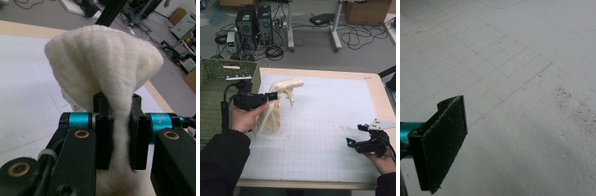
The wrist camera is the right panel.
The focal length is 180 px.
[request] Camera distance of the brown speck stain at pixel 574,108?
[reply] The depth is 0.152 meters.
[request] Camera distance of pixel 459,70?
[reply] The depth is 0.207 meters.
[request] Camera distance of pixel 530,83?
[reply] The depth is 0.178 meters.
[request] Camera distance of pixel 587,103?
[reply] The depth is 0.152 meters.
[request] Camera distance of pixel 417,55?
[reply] The depth is 0.238 meters.
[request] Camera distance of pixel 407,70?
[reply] The depth is 0.221 meters.
